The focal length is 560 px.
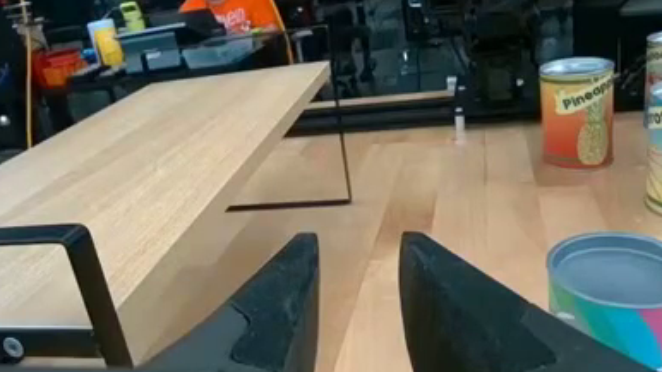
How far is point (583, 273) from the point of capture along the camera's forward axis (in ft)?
0.902

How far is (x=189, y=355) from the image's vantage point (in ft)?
0.199

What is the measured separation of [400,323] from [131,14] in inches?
93.71

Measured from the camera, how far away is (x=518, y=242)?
1.504ft

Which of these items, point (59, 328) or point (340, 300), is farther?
point (340, 300)

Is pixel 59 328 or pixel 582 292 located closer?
pixel 59 328

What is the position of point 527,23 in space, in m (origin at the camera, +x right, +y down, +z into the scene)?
(0.233, -0.195, 0.662)

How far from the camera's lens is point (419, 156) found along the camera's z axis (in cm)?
66.1

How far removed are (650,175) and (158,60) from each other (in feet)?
6.539

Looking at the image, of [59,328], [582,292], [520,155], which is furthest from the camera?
[520,155]

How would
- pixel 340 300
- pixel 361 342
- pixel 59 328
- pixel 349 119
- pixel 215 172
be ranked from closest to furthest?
pixel 59 328, pixel 215 172, pixel 361 342, pixel 340 300, pixel 349 119

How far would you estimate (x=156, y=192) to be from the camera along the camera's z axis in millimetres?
279

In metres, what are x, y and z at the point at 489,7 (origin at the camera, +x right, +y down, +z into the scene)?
(0.151, -0.171, 0.529)

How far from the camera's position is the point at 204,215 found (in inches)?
9.87

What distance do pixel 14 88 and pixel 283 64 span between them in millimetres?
1153

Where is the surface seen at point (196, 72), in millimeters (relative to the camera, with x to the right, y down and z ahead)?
(-520, -436, 2096)

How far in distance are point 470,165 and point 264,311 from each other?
1.864ft

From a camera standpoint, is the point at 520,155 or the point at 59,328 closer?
the point at 59,328

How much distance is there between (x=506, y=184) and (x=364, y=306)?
0.229 meters

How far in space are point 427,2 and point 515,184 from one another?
20.0 centimetres

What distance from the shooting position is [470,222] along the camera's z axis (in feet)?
1.651

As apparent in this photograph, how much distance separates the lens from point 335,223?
0.540 metres

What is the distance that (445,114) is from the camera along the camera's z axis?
2.479 feet
